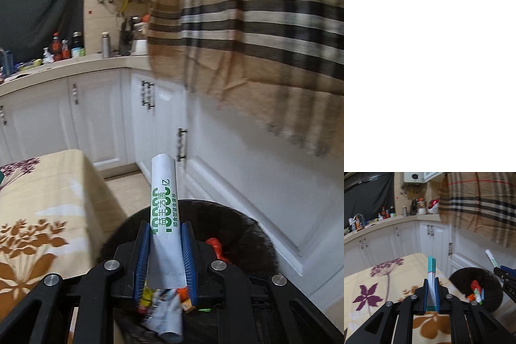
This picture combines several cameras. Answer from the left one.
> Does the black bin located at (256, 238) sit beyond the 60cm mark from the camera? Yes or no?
No.
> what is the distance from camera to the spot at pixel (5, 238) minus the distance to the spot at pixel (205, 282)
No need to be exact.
Looks like 12cm.
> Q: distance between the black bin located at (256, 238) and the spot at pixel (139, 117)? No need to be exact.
Straight line: 88cm.
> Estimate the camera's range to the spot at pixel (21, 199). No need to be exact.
It's about 25cm away.
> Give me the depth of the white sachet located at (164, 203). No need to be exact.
13cm, roughly.
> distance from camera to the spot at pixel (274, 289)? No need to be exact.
It's about 6cm away.
